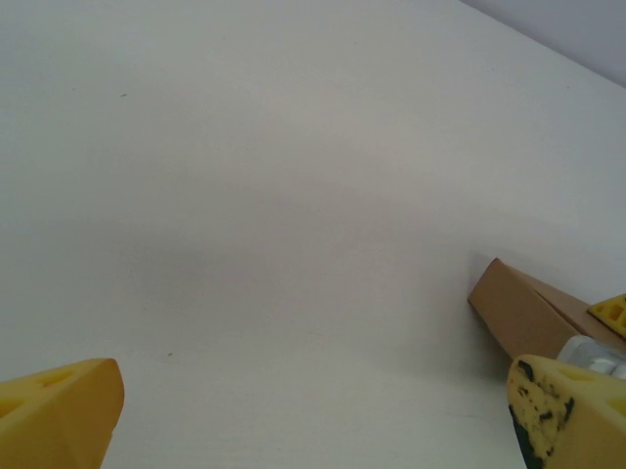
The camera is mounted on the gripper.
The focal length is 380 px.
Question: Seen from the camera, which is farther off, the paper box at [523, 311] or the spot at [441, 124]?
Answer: the spot at [441, 124]

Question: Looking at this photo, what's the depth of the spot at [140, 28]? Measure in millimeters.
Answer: roughly 286 mm

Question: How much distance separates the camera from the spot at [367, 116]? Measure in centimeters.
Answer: roughly 33.7 cm

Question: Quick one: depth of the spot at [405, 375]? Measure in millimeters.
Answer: roughly 257 mm

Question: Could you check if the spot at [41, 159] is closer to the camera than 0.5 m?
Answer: yes

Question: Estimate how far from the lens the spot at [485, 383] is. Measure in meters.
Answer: roughly 0.277 m

